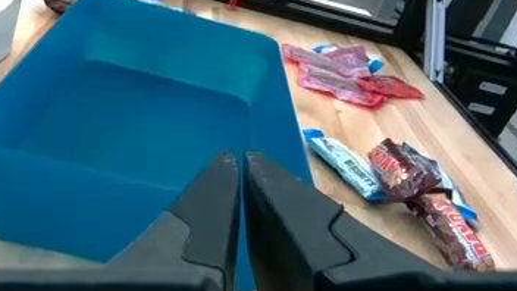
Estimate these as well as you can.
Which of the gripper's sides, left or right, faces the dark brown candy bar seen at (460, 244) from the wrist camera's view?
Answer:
Right.
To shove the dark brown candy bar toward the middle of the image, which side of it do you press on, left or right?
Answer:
Right.
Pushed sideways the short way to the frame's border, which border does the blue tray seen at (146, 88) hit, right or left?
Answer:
Left.
